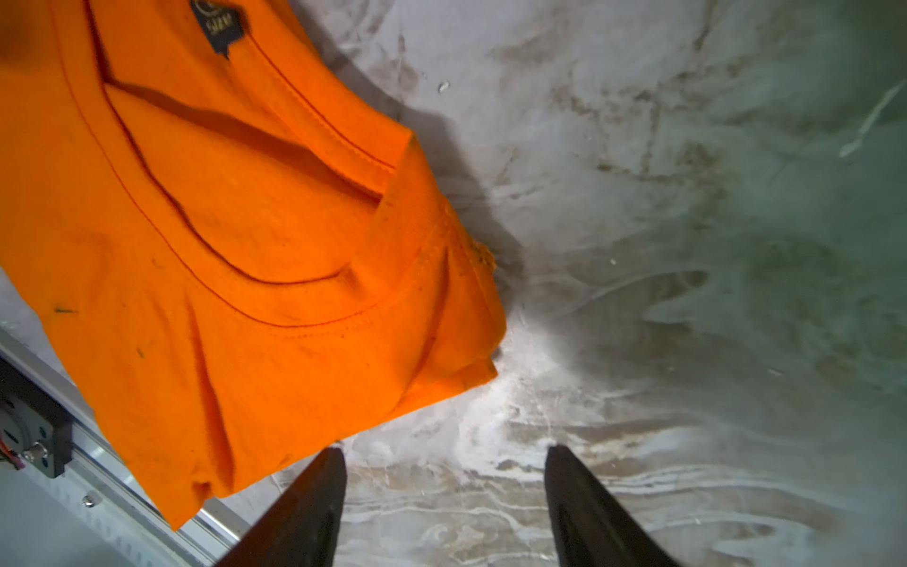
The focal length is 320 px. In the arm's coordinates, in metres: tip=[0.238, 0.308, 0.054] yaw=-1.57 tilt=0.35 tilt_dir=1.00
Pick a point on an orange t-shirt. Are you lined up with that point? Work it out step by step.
Orange t-shirt: at (243, 262)
Spot straight below the gripper: (476, 387)
Gap right in the image ≈ -0.088 m
Gap up in the image ≈ 0.047 m
Image right, in the arm's axes = (cos(yaw), sin(yaw)) = (cos(-1.57), sin(-1.57)) = (0.001, -1.000)
Image up, in the arm's axes = (-sin(yaw), cos(yaw)) = (1.000, 0.001)
Move = gap right * image right + gap up * image up = -0.088 * (0.001, -1.000) + 0.047 * (1.000, 0.001) = (0.047, 0.088) m
New position = tip + move = (0.238, 0.308) + (0.047, 0.088) = (0.285, 0.396) m
Distance to move = sqrt(0.047^2 + 0.088^2) = 0.100 m
Lined up (within 0.02 m)? 0.100 >= 0.02, so no
